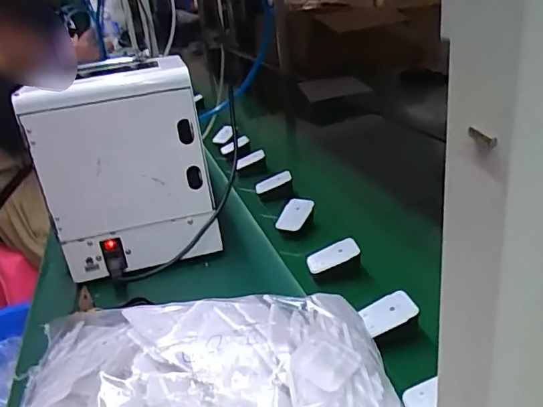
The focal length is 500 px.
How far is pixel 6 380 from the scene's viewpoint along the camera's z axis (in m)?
0.752

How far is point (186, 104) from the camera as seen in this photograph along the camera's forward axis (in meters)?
0.635

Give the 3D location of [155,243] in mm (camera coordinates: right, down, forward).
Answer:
(-163, 56, 705)

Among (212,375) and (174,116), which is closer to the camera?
(212,375)

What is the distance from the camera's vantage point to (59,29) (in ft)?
4.299

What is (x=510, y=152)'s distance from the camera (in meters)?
0.177

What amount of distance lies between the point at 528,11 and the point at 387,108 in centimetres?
160.2

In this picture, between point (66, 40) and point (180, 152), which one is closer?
point (180, 152)

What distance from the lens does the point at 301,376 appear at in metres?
0.366

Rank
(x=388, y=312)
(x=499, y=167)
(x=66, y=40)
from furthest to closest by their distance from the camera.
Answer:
1. (x=66, y=40)
2. (x=388, y=312)
3. (x=499, y=167)

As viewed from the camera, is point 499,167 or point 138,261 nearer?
point 499,167

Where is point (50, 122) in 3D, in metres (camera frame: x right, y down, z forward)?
(-0.267, -0.098, 0.607)

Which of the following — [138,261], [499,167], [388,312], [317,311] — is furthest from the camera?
[138,261]

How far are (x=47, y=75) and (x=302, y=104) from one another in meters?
0.747

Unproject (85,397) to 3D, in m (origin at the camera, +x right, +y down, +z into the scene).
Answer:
(-0.155, 0.162, 0.420)

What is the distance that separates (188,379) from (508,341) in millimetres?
239

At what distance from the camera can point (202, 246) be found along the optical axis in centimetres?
70.8

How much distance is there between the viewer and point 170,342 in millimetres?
409

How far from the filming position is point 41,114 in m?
0.601

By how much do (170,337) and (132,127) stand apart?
1.015 ft

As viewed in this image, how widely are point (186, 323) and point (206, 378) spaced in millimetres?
70

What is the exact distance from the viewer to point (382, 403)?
364mm

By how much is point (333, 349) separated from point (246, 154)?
27.20 inches
